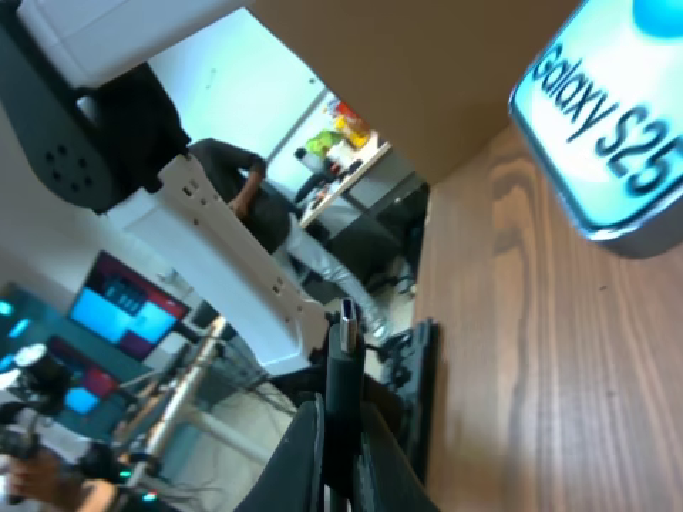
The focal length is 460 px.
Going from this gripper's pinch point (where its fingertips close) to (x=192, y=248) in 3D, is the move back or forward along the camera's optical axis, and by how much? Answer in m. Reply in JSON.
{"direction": "forward", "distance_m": 0.241}

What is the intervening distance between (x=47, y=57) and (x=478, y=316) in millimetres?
440

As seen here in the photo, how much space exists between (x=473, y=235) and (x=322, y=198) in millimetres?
1598

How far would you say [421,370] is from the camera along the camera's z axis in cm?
48.7

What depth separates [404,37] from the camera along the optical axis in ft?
2.34

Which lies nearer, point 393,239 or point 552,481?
point 552,481

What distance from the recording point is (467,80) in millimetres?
742

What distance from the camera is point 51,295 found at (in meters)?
3.44

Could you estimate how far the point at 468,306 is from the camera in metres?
0.53

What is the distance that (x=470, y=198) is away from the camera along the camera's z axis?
2.317 ft

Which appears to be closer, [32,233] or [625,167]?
[625,167]

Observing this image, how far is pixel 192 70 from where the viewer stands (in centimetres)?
231.3

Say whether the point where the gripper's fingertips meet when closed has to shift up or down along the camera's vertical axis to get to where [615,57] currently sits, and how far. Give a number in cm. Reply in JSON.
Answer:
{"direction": "up", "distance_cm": 6.9}

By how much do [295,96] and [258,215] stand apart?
2.244ft

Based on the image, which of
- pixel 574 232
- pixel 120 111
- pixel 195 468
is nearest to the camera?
pixel 120 111

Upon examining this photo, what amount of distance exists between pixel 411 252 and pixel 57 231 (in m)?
2.48

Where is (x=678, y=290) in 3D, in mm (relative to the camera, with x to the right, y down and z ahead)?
(245, 25, 332)

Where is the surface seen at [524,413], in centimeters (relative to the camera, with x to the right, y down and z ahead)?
(15.0, 12.9, 37.6)

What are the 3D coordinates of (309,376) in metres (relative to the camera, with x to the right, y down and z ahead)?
(-0.027, 0.101, 0.389)

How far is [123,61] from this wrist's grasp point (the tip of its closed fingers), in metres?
0.26

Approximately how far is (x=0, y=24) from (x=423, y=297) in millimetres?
520

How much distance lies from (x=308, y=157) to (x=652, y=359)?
6.398 ft

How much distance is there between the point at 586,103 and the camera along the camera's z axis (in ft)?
0.26

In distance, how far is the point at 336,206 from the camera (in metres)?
2.33

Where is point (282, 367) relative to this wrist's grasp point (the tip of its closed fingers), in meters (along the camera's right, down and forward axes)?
(-0.050, 0.060, 0.297)

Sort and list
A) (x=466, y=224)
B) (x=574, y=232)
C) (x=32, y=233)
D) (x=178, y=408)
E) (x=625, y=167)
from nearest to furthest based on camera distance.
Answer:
(x=625, y=167) → (x=574, y=232) → (x=466, y=224) → (x=178, y=408) → (x=32, y=233)

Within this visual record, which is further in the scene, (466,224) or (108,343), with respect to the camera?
(108,343)
